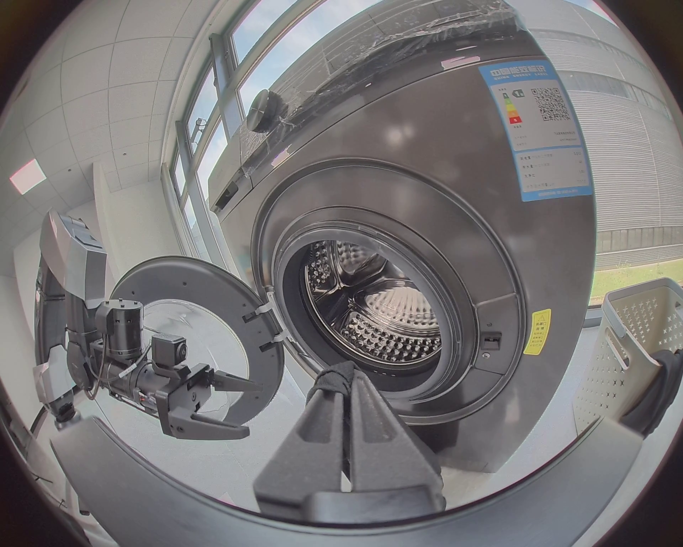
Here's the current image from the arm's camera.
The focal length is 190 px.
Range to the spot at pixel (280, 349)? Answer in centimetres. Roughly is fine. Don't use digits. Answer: Forty-one centimetres.
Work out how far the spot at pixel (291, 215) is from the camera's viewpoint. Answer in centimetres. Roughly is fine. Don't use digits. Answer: Twenty-five centimetres.
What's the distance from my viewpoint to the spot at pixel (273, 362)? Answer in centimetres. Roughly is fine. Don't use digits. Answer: Thirty-nine centimetres.
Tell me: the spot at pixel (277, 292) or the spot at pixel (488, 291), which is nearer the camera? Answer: The spot at pixel (488, 291).
